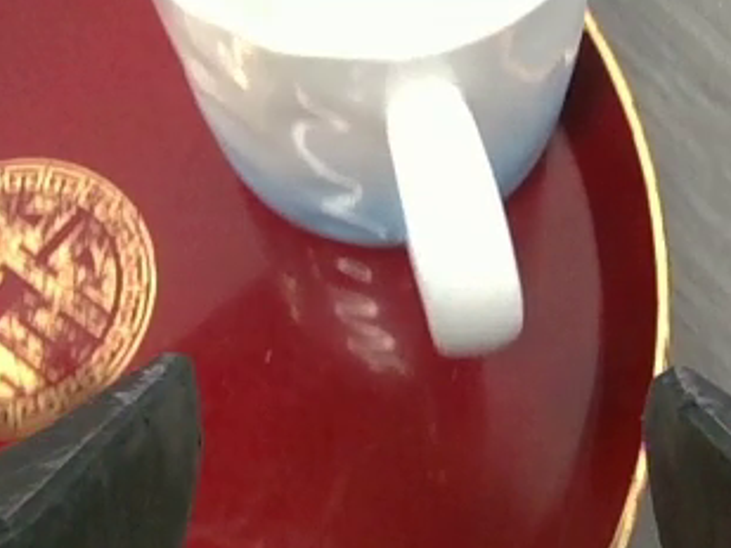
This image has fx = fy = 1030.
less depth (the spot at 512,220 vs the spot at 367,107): the spot at 367,107
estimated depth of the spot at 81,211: 25.6 centimetres
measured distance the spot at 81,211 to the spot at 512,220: 10.5 centimetres
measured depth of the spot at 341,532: 22.2 centimetres
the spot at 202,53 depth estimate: 18.0 centimetres
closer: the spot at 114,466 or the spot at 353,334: the spot at 114,466
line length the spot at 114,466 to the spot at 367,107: 8.2 centimetres
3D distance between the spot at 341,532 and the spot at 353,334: 4.5 centimetres
